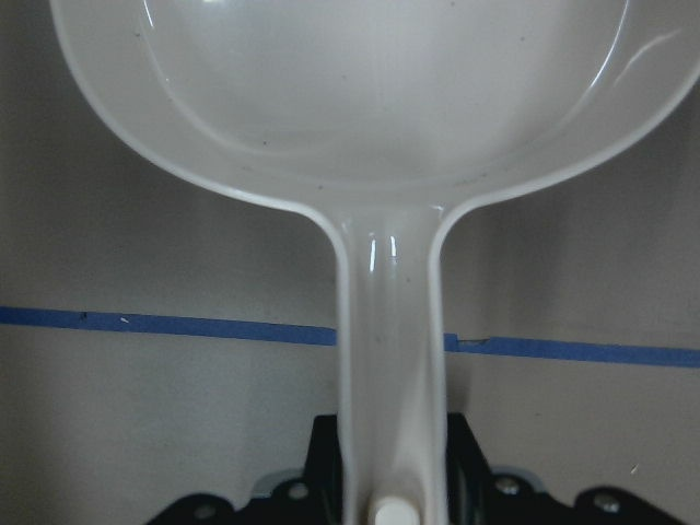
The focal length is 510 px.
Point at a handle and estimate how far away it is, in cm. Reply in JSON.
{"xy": [392, 427], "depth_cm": 16.0}
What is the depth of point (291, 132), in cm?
22.9
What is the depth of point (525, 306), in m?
0.25
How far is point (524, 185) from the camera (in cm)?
20.6
